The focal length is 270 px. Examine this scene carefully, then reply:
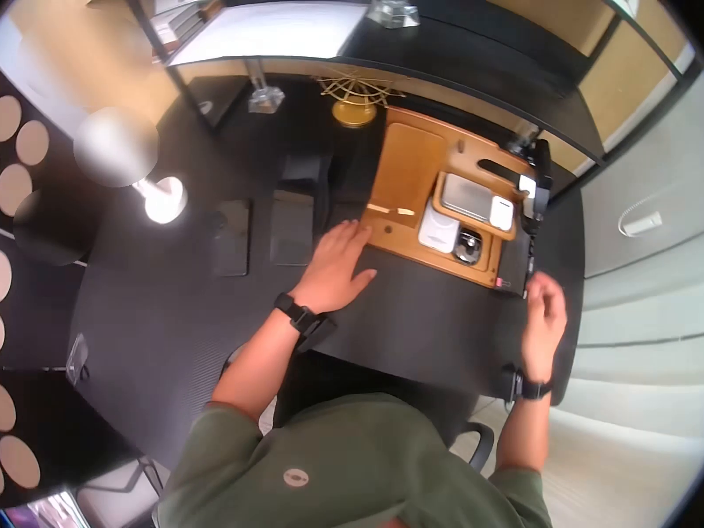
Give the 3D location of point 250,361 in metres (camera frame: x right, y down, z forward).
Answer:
(-0.143, 0.138, 0.348)

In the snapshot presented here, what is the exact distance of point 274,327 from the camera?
0.36 meters

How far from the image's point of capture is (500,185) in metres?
0.40

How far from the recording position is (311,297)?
0.39 m

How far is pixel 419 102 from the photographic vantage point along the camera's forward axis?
0.57 metres

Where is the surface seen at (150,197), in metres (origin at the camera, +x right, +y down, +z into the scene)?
(-0.441, -0.150, 0.464)

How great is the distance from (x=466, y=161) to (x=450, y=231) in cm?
12.8

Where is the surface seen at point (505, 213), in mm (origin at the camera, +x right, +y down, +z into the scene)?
(263, -86, 404)

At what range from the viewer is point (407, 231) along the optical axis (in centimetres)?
46.7

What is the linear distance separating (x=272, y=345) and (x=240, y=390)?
0.08m

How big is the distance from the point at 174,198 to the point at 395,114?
1.518ft

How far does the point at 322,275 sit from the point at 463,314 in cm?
26.9

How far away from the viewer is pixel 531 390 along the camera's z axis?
315 millimetres

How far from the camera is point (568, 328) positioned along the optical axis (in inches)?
17.08

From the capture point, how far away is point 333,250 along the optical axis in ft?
1.42

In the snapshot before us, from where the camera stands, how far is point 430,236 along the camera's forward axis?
0.46 meters
